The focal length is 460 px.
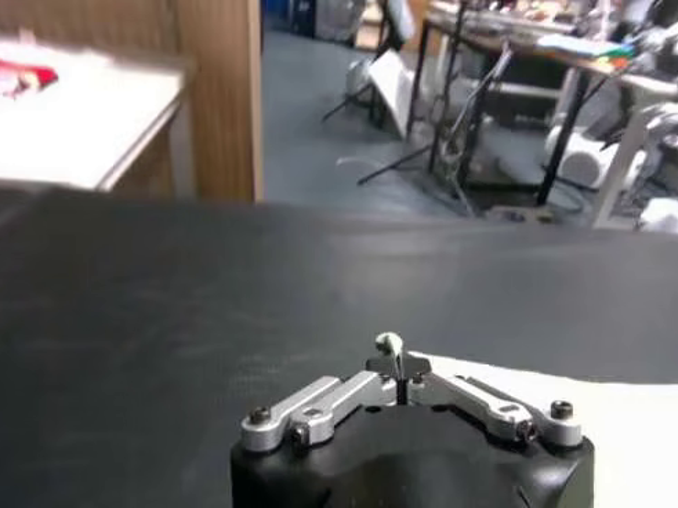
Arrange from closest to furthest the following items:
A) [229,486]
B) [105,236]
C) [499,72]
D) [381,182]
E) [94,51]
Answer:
[229,486]
[105,236]
[94,51]
[499,72]
[381,182]

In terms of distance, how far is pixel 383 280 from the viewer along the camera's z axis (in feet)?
1.16

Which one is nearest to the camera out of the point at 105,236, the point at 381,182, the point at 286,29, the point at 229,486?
the point at 229,486

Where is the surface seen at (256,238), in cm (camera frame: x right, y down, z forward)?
(-6.8, -1.3, 38.6)

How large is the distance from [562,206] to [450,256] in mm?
2270

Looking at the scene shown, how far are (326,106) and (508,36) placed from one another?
1650 millimetres

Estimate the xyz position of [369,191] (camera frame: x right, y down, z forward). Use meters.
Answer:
(0.159, -0.319, 2.313)

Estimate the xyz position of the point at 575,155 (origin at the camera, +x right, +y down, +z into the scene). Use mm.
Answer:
(1352, -565, 2479)

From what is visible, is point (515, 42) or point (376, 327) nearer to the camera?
point (376, 327)

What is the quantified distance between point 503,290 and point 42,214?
379 millimetres

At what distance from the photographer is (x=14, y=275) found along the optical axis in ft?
1.06

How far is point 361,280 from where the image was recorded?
350 mm

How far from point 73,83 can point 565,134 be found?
6.961 feet

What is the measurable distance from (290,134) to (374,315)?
2682 mm

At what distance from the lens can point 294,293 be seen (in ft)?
1.09

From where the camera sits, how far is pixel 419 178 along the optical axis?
2.49 meters

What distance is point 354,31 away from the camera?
17.601ft

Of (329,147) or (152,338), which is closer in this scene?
(152,338)

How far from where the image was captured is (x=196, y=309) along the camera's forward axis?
311mm

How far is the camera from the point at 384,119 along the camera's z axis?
3279 millimetres

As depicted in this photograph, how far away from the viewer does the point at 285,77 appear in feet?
13.04

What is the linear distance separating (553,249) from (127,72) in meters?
0.71

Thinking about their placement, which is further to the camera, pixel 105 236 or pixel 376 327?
pixel 105 236
